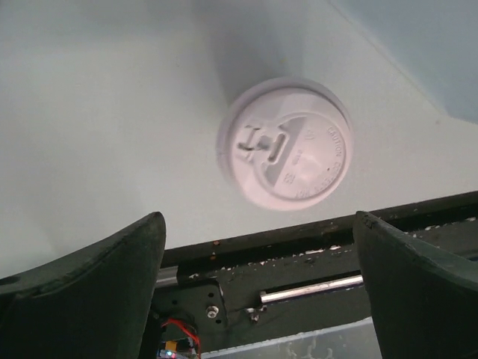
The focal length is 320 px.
Q: lateral offset of the white lid from the end effector's fingertips.

Should be 1.6cm to the right.

From the tips of the fingers, how far forward along the approach axis is the white lid?

6.3cm along the approach axis.

